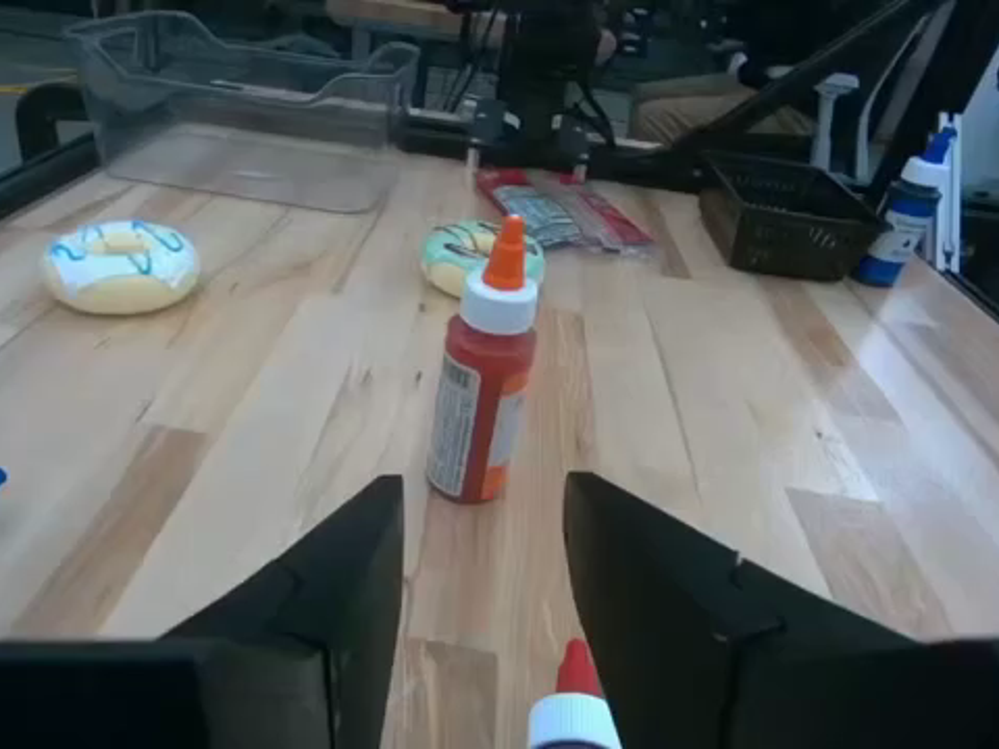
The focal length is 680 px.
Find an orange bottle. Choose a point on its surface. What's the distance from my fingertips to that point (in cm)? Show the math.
Where the fingertips would meet: at (493, 499), depth ≈ 11.0 cm
Orange bottle: at (490, 333), depth ≈ 24.3 cm
Ahead = object depth - fingertip depth = 24.3 - 11.0 = 13.3 cm
Right of the fingertips ≈ 1.1 cm
Down from the fingertips ≈ -3.6 cm
Straight-line distance = sqrt(ahead^2 + right^2 + down^2) = sqrt(13.3^2 + 1.1^2 + (-3.6)^2) = 13.8 cm
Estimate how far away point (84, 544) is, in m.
0.248
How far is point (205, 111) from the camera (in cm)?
50.7
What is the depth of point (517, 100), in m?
0.665
